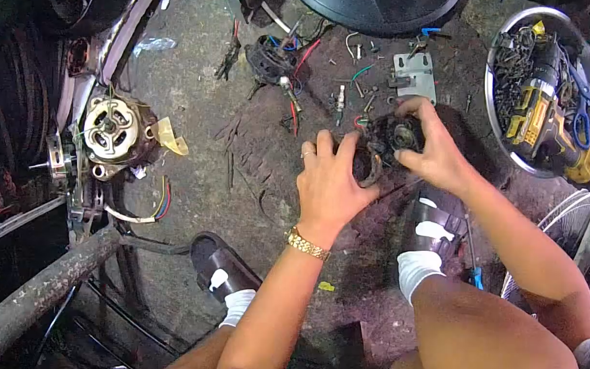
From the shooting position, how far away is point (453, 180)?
0.315 meters

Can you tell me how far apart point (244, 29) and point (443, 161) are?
402mm

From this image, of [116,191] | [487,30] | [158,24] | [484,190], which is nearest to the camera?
[484,190]

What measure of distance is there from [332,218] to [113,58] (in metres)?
0.519

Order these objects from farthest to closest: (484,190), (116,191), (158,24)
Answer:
1. (116,191)
2. (158,24)
3. (484,190)

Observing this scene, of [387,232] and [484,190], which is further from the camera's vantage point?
[387,232]

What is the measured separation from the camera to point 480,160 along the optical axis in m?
0.483

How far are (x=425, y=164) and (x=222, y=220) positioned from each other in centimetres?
42.1

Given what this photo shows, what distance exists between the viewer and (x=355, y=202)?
1.265ft

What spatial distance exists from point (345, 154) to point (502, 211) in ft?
0.702

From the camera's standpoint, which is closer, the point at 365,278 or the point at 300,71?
the point at 300,71

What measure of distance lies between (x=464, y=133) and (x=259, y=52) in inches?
14.87

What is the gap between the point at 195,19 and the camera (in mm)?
488

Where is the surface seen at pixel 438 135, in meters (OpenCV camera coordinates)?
(0.174, -0.057, 0.330)

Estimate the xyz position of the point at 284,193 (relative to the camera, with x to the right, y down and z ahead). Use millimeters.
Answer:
(-19, 17, 558)

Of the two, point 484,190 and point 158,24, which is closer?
point 484,190

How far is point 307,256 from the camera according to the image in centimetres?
35.3

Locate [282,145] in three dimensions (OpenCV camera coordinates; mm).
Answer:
(-22, -70, 532)

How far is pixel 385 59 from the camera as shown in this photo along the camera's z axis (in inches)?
17.79

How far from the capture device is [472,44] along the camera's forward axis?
417 mm

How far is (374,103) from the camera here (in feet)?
1.564

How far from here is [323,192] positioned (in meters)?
0.380

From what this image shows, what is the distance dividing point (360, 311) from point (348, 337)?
0.086m
